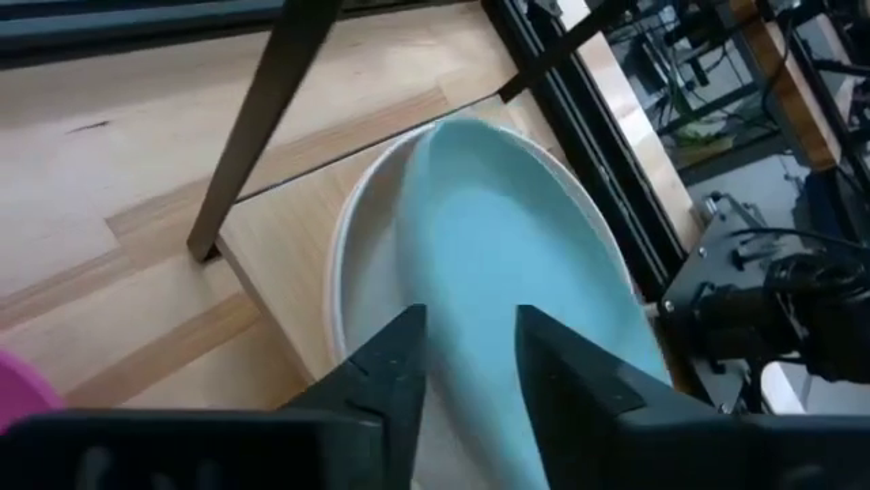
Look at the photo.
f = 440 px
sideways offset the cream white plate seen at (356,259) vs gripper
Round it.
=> 4 cm to the left
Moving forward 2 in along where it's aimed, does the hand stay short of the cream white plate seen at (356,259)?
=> yes
